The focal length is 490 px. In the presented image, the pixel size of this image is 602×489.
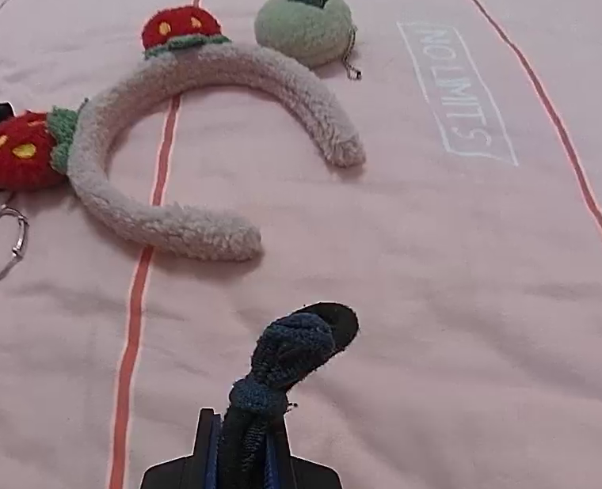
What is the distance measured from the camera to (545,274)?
21.8cm

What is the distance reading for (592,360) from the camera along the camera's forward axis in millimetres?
191

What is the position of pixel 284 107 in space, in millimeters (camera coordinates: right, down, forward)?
(-8, -84, 289)

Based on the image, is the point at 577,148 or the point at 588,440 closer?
the point at 588,440

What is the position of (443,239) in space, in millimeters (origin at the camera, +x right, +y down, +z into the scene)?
(69, -4, 230)

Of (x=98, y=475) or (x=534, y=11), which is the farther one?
(x=534, y=11)

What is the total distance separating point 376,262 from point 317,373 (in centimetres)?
6.0

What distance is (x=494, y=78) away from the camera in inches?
12.25

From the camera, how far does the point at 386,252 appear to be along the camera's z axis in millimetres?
226

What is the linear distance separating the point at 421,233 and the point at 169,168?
14.1cm

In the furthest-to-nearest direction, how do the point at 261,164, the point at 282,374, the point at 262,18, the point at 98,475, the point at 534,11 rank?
the point at 534,11 > the point at 262,18 > the point at 261,164 > the point at 98,475 > the point at 282,374

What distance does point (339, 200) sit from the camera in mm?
244

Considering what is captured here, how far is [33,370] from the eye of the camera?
0.20 m

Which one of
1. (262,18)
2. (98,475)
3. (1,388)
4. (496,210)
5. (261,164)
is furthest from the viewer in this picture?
(262,18)

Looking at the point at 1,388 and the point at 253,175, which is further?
the point at 253,175

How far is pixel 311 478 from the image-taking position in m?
0.09

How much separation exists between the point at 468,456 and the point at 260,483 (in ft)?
0.35

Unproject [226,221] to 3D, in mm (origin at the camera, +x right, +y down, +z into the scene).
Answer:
(-33, -10, 213)

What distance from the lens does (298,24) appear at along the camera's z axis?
294 millimetres

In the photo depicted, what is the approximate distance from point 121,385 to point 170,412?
26 mm

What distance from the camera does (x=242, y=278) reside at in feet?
0.72

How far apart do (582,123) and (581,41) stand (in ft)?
0.44

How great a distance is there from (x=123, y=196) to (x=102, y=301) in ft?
0.17
